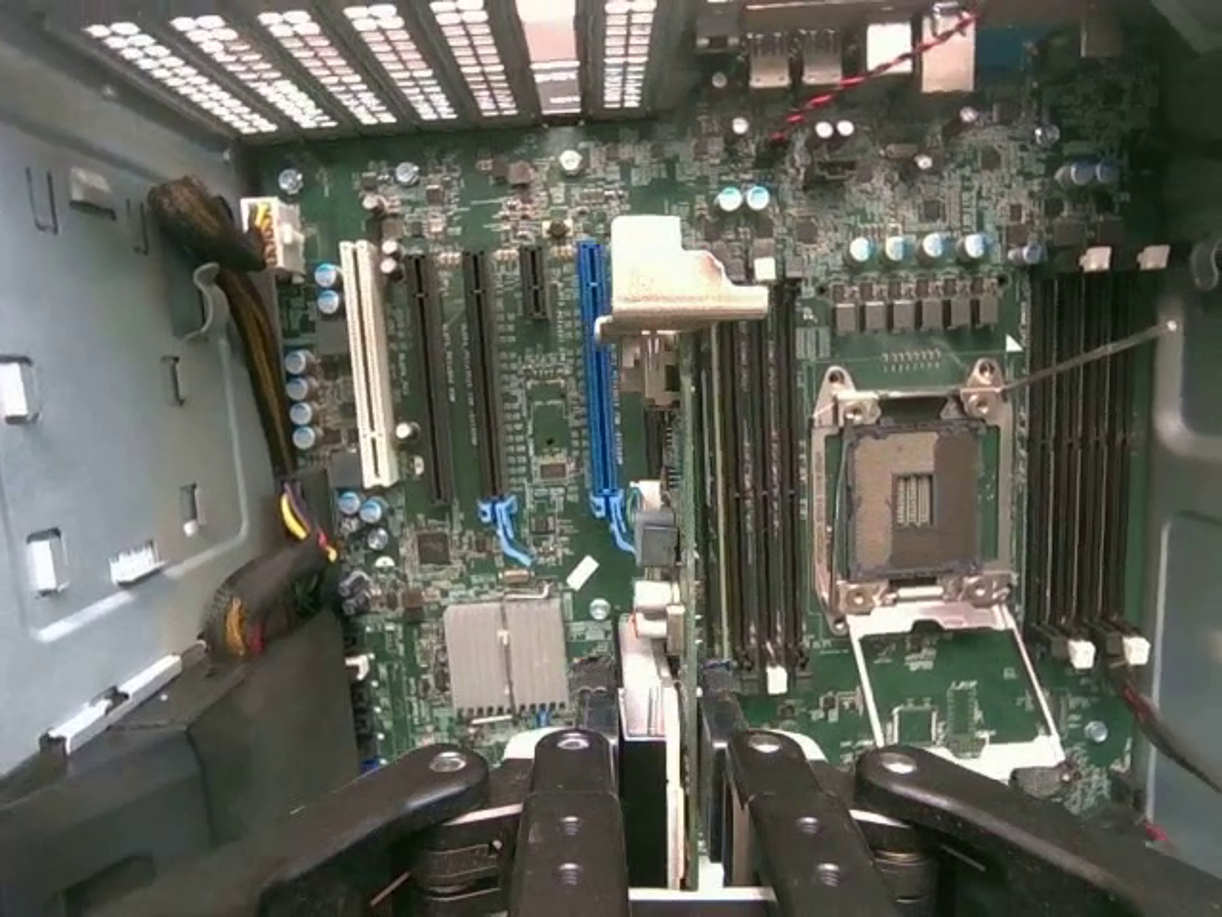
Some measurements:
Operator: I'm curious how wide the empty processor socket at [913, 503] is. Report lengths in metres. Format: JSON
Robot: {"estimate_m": 0.049}
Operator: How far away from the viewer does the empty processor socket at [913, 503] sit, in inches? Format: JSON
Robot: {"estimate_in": 11.1}
